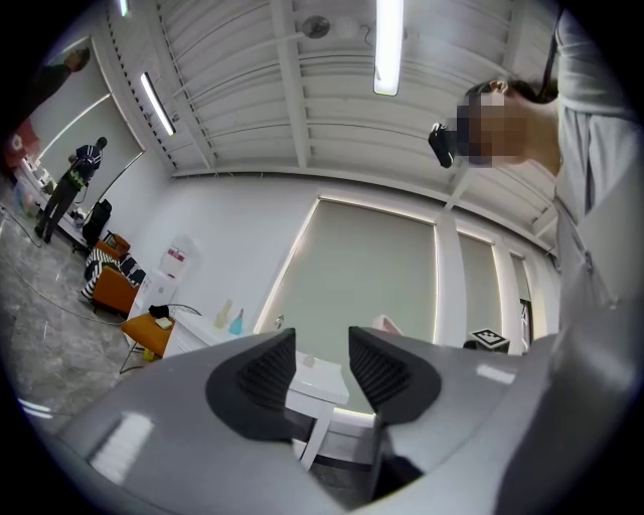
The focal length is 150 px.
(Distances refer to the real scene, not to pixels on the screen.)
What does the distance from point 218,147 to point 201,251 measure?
1.87 meters

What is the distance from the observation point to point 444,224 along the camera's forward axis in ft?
5.00

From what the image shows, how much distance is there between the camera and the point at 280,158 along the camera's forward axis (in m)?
1.93

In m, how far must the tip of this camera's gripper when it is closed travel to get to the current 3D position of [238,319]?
1.19

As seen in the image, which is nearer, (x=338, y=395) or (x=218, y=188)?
(x=338, y=395)

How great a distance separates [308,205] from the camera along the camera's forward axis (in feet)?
5.72

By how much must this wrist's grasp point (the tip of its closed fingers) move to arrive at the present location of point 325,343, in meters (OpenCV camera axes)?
(0.014, 0.677, 1.062)

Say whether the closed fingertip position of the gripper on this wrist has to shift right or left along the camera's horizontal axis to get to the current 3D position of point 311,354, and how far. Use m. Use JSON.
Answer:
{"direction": "left", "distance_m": 0.103}

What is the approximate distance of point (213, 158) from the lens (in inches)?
82.28

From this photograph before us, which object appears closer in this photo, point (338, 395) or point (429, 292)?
point (338, 395)

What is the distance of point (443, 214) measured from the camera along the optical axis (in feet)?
5.08

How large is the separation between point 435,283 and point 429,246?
1.454 ft

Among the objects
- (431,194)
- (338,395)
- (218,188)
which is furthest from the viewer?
(218,188)

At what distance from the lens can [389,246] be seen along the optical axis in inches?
62.12

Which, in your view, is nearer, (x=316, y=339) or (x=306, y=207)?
(x=316, y=339)

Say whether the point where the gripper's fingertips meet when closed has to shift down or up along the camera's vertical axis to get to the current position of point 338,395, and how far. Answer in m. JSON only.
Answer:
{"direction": "down", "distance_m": 0.556}

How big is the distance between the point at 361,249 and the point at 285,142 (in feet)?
5.62

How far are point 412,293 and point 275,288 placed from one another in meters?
1.32

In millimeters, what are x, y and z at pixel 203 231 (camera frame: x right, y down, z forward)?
(-1536, -324, 1648)

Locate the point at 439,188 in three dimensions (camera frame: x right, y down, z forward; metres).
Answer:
(1.401, -0.826, 1.473)

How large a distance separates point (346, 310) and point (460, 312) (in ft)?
3.54

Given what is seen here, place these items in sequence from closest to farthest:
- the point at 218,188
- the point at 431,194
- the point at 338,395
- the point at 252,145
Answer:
the point at 338,395
the point at 431,194
the point at 252,145
the point at 218,188

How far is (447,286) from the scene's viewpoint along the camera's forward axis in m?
1.20

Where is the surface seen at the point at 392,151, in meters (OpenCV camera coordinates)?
(0.784, -1.187, 1.410)

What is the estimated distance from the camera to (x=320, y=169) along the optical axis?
173.1cm

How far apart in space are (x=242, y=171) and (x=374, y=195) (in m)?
2.05

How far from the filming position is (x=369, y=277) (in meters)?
1.43
